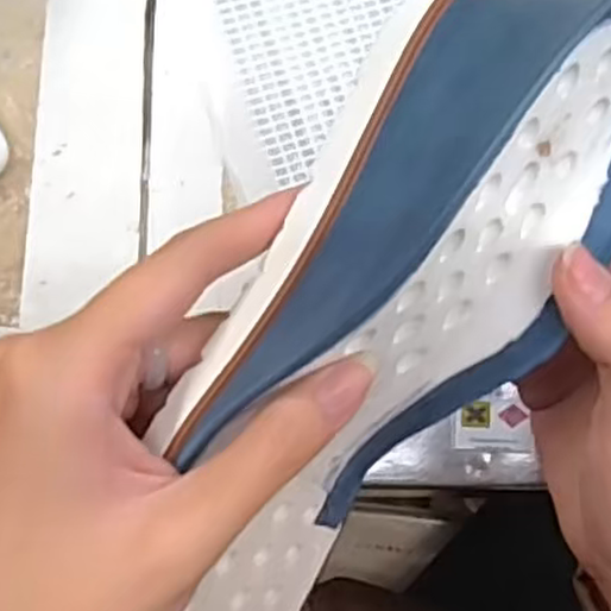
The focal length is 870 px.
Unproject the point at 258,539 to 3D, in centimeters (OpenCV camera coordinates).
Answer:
(-1.5, 7.5, 28.4)

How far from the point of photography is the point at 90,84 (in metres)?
0.390

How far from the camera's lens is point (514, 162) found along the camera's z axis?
0.216 meters

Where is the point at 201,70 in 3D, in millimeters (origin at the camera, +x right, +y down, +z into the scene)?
(-47, -105, 390)

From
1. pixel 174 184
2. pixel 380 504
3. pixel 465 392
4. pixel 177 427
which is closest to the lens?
pixel 177 427

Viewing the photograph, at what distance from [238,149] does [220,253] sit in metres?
0.171

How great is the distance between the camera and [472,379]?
10.09 inches

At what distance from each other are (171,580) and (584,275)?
0.429 feet

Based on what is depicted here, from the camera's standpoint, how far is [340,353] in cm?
22.9

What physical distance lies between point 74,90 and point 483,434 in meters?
0.243

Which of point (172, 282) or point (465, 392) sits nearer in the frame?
point (172, 282)

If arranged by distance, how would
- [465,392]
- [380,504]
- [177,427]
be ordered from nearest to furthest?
[177,427] < [465,392] < [380,504]

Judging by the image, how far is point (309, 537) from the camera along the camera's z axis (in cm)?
30.3

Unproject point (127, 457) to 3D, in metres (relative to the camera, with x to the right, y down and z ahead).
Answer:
(-0.042, 0.036, 0.211)

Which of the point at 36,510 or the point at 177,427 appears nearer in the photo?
the point at 36,510

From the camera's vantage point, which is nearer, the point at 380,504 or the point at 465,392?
the point at 465,392

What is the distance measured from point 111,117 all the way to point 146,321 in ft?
0.670

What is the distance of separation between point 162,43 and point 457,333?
219 millimetres

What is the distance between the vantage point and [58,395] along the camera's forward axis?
0.198 metres

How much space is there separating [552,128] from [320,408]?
0.093 metres

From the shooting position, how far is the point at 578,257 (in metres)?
0.232

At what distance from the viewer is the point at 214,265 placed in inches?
8.87

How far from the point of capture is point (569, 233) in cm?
24.1
